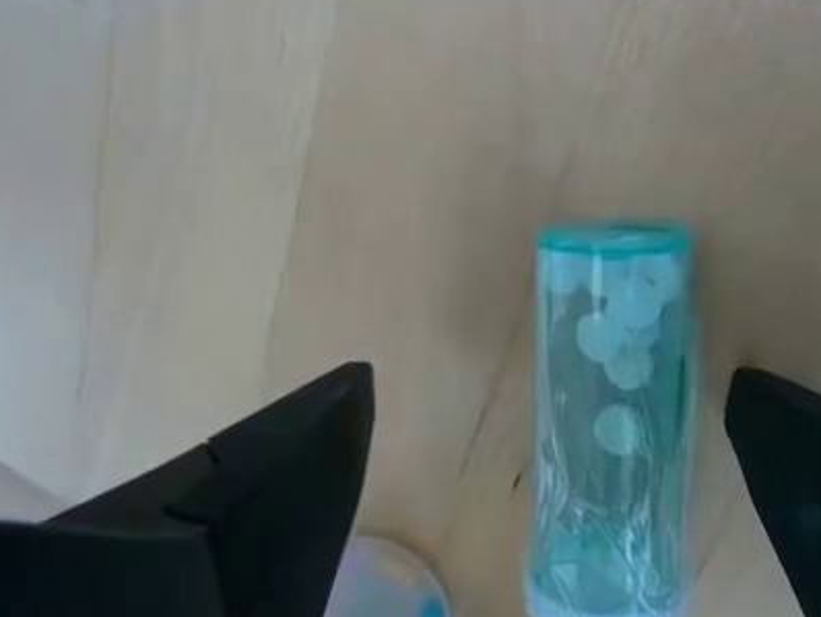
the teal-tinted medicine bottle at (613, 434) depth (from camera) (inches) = 4
